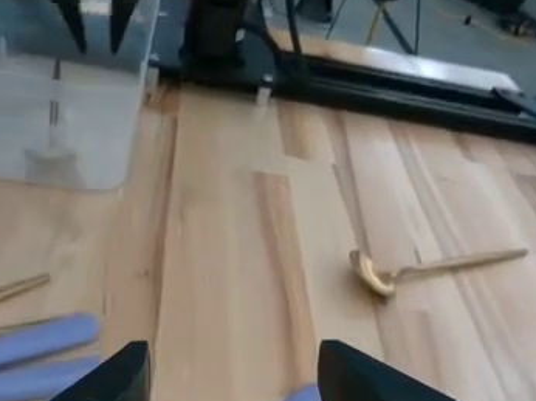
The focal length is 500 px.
Input: Which direction word would guide someone correctly about where the gold spoon at (378,279) is relative to the lavender handle at (41,339), right or left?
Output: Right.
Input: From the wrist camera's view, if the gripper slides left, is it moving away from or toward the gold spoon at (378,279)?
Output: Away from.
Input: Judging by the camera image, is 'the gripper is not to the left of the lavender handle at (41,339)' true or false?
Output: True.
